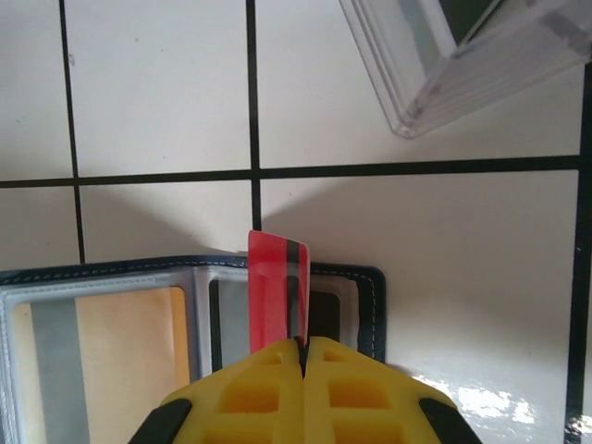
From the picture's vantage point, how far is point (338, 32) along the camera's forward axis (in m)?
0.117

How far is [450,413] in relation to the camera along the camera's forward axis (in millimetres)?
59

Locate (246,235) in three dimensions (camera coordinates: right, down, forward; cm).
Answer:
(-1.9, 0.4, 13.9)

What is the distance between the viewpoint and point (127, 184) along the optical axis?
161 mm

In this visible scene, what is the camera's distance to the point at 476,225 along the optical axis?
4.20 inches

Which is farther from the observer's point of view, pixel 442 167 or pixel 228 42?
pixel 228 42

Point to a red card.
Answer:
(276, 288)

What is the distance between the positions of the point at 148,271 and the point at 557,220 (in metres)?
0.134

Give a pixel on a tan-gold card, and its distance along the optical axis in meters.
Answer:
(130,347), 0.135 meters

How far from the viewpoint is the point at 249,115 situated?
0.133 m

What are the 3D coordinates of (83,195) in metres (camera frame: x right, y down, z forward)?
(-0.102, -0.015, 0.174)

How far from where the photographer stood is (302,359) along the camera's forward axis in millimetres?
78

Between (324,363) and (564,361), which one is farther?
(564,361)

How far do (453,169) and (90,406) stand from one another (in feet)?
0.487

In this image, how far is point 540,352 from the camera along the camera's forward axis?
10.3cm

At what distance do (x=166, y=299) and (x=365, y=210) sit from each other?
8.2 centimetres

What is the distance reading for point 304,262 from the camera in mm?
100

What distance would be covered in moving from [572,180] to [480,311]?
0.044m

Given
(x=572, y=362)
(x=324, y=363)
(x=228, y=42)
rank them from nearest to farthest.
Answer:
(x=324, y=363) → (x=572, y=362) → (x=228, y=42)
